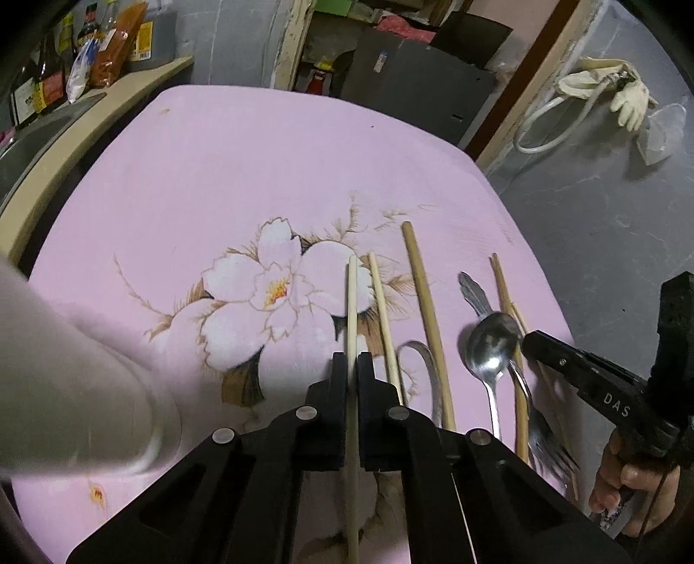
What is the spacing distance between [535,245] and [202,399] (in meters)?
0.950

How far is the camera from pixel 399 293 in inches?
6.72

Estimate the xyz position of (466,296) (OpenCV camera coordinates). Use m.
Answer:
(0.089, 0.003, 0.187)

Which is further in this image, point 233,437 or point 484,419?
point 484,419

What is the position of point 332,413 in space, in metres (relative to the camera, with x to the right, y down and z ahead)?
(-0.006, 0.041, 0.084)

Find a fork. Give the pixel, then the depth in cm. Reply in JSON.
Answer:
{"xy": [548, 447], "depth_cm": 13.3}

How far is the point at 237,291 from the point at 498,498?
0.468 feet

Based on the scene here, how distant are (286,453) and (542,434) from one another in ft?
0.608

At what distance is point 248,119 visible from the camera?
0.700 feet

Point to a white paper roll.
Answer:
(65, 382)

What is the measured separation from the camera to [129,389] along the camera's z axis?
2.43 inches

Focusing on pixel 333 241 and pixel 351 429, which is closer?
pixel 351 429

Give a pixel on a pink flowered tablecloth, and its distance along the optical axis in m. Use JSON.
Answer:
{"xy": [217, 173], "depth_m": 0.171}

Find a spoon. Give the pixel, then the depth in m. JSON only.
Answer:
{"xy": [492, 347], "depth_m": 0.148}

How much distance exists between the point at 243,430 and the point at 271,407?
0.018 meters

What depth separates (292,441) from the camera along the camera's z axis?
0.068 m

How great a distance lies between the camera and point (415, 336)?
0.519 ft

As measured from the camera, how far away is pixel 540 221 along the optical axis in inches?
27.30

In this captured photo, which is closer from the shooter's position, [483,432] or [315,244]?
[483,432]

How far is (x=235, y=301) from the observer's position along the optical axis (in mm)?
132

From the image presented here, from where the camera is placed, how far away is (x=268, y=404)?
0.111 metres

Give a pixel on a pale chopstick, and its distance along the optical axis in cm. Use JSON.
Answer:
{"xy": [352, 299], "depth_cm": 15.1}
